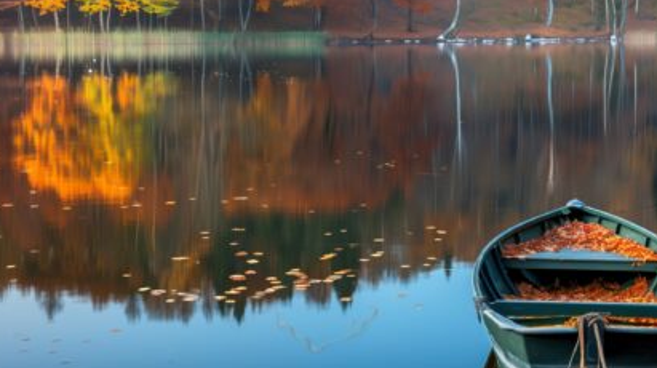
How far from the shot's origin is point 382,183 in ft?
61.9

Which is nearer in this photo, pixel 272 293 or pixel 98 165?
pixel 272 293

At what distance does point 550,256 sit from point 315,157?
11428 mm

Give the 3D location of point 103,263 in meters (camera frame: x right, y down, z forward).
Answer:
(-2.46, 0.86, 13.13)

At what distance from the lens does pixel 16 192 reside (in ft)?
58.9

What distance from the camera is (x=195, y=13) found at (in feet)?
245

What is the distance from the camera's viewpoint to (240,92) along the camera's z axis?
119 feet

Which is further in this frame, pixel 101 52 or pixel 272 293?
pixel 101 52

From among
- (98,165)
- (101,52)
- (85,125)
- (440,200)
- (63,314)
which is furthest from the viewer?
(101,52)

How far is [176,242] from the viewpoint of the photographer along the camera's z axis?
46.5 ft

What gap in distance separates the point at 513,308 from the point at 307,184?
395 inches

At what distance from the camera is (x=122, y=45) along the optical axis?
68145mm

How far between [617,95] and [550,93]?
1.96 meters

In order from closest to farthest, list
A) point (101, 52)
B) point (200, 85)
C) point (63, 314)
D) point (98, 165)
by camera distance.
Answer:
point (63, 314) → point (98, 165) → point (200, 85) → point (101, 52)

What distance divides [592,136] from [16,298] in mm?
16607

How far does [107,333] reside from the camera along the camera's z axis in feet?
34.4

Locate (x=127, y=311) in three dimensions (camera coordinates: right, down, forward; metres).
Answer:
(-1.87, 1.18, 11.20)

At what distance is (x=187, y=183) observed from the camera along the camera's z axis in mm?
18996

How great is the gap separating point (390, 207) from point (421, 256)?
3.09 metres

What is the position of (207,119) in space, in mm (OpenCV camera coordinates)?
(-2885, -1539, 28513)

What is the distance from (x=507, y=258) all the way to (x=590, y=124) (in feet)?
58.8

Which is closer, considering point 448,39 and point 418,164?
point 418,164

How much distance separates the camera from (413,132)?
26202mm
